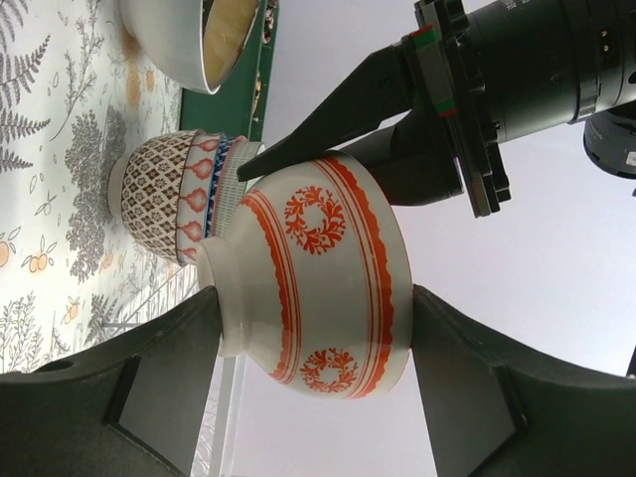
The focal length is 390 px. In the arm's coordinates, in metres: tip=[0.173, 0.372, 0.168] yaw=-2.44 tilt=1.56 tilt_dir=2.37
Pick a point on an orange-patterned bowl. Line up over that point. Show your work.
Orange-patterned bowl: pixel (308, 268)
Spot straight below the gripper: (202, 281)
Offset right in the picture ≈ 0.019 m
Offset up in the picture ≈ 0.005 m
Picture right, in the arm's axes = (cos(yaw), sin(yaw)) = (cos(-2.44), sin(-2.44)) = (-0.764, -0.645)
Picture up, in the arm's axes = (-sin(yaw), cos(yaw)) = (0.645, -0.764)
Move = offset right × picture right + offset up × picture up = 0.019 × (-0.764, -0.645) + 0.005 × (0.645, -0.764) = (-0.011, -0.016) m
New position = tip + move = (0.173, 0.372) + (-0.011, -0.016) = (0.162, 0.356) m
Length of the move = √((-0.011)² + (-0.016)²) = 0.019 m
Lined up before the move (within 0.02 m)? 0.019 < 0.02, so yes
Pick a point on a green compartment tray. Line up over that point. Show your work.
Green compartment tray: pixel (226, 111)
Spot straight below the gripper: (202, 281)
Offset right in the picture ≈ -0.106 m, ignoring height (the point only appears right of the landing spot because of the viewpoint)
Offset up in the picture ≈ -0.340 m, ignoring height (the point only appears above the landing spot because of the viewpoint)
Picture right, in the arm's axes = (cos(yaw), sin(yaw)) = (cos(-2.44), sin(-2.44)) = (-0.764, -0.645)
Picture up, in the arm's axes = (-sin(yaw), cos(yaw)) = (0.645, -0.764)
Move = offset right × picture right + offset up × picture up = -0.106 × (-0.764, -0.645) + (-0.340) × (0.645, -0.764) = (-0.138, 0.328) m
New position = tip + move = (0.173, 0.372) + (-0.138, 0.328) = (0.035, 0.700) m
Length of the move = √((-0.138)² + 0.328²) = 0.356 m
Lined up before the move (within 0.02 m)? 0.356 ≥ 0.02, so no
